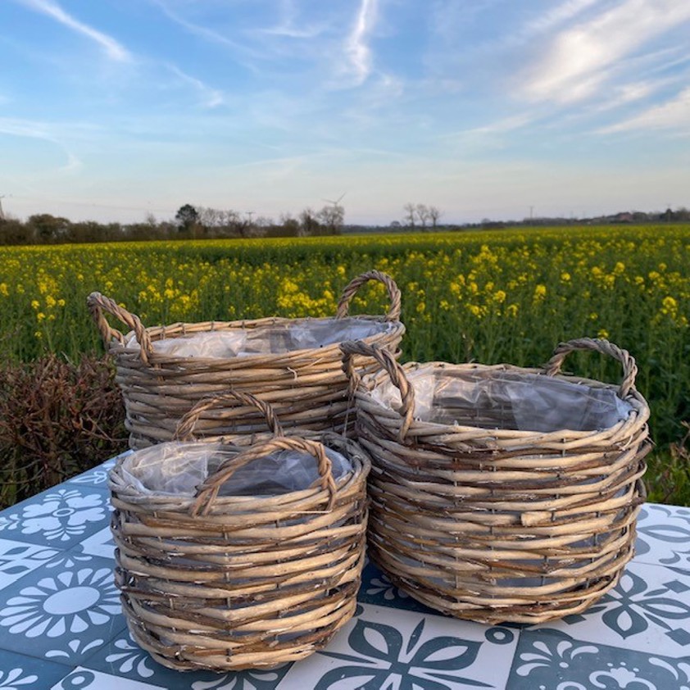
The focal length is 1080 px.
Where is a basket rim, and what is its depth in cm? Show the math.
Position in the image: (500, 433)
Opposite edges: (355, 396), (647, 413)
Apparent size = √((647 − 355)² + (413 − 396)²) = 292 px
Real size ≈ 29.5 cm
Distance = focal length × real size / apparent size = 1080 × 29.5 / 292 = 109.1 cm
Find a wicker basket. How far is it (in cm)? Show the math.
Position in the image: (257, 374)
Opposite edges: (117, 381), (395, 349)
Apparent size = √((395 − 117)² + (381 − 349)²) = 280 px
Real size ≈ 32.3 cm
Distance = focal length × real size / apparent size = 1080 × 32.3 / 280 = 124.6 cm
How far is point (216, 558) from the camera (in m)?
0.98
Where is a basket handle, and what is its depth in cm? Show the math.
Position in the image: (260, 452)
Opposite edges: (197, 487), (327, 456)
Apparent size = √((327 − 197)² + (487 − 456)²) = 134 px
Real size ≈ 11.9 cm
Distance = focal length × real size / apparent size = 1080 × 11.9 / 134 = 95.9 cm
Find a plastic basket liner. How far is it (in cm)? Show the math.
Position in the image: (269, 338)
Opposite edges: (126, 345), (394, 325)
Apparent size = √((394 − 126)² + (345 − 325)²) = 269 px
Real size ≈ 39.5 cm
Distance = focal length × real size / apparent size = 1080 × 39.5 / 269 = 158.6 cm
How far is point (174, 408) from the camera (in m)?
1.24
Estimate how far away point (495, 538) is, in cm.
105.1
